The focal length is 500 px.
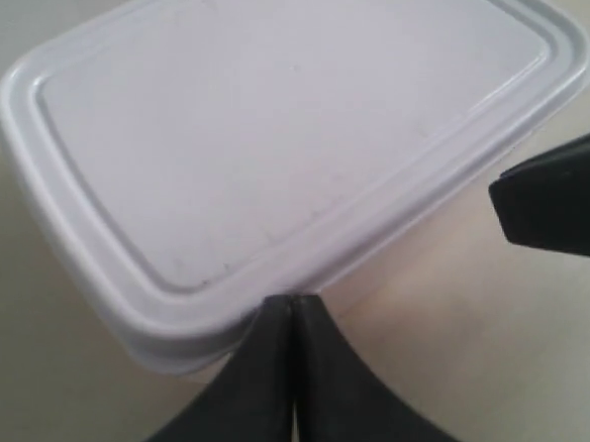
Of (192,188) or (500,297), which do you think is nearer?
(192,188)

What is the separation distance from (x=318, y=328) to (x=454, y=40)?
4.69 inches

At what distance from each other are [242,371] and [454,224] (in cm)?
14.9

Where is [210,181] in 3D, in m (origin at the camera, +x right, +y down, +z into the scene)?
(-0.024, -0.011, 0.139)

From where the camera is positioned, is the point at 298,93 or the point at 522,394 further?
the point at 522,394

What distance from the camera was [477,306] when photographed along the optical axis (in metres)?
0.191

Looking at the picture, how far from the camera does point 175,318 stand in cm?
11.8

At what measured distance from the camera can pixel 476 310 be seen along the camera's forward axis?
0.191 m

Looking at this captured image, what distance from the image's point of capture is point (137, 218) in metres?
0.132

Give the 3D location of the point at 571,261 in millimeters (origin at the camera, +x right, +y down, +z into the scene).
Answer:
(109, 16, 201)

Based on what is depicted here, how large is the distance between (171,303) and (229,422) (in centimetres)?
5.6

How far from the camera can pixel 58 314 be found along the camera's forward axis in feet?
0.622

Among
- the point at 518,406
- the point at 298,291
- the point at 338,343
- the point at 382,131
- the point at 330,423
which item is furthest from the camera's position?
the point at 518,406

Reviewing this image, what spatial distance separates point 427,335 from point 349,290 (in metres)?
0.033

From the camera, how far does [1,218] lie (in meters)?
0.211

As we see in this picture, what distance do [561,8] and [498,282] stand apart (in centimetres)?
18.3

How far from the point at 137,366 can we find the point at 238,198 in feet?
0.272

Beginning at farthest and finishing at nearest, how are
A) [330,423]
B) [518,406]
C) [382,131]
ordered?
[518,406]
[382,131]
[330,423]

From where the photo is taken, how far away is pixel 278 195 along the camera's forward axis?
0.137m

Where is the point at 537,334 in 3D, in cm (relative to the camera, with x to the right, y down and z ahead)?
(8.8, 4.1, 18.6)

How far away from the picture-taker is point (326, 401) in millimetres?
75

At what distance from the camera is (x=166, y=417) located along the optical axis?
171 mm

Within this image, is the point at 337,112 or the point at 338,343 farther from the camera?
the point at 337,112
